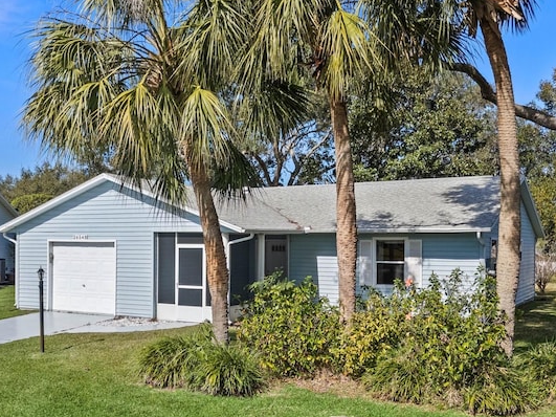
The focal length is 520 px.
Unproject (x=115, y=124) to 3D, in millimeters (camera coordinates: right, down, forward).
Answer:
(-2196, -1140, 7001)

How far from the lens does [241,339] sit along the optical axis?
821 cm

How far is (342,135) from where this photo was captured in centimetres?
819

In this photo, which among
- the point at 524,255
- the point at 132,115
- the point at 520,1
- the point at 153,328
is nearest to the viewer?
the point at 132,115

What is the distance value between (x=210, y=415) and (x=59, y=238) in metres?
10.6

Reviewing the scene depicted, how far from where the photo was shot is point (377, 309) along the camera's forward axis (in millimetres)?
7577

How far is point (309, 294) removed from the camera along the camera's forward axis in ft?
26.0

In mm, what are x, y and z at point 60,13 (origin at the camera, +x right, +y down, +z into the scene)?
(-3340, -2994, 7912)

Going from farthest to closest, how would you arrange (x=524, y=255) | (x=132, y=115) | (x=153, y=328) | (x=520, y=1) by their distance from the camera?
(x=524, y=255), (x=153, y=328), (x=520, y=1), (x=132, y=115)

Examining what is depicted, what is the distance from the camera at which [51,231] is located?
1521 centimetres

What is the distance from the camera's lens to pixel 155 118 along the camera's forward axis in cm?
693

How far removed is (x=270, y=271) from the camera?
15015 mm

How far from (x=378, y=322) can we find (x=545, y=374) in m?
2.29

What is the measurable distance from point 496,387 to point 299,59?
17.6 ft

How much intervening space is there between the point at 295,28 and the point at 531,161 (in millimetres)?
22237

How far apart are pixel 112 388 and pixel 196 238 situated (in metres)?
6.40

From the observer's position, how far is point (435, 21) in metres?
7.60

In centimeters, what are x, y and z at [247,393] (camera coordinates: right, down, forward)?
(-42, 252, 712)

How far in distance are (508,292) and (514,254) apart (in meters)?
0.55

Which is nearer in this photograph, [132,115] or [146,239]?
[132,115]

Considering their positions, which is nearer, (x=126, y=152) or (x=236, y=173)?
(x=126, y=152)

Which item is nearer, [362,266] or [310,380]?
[310,380]

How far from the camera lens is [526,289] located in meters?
17.9
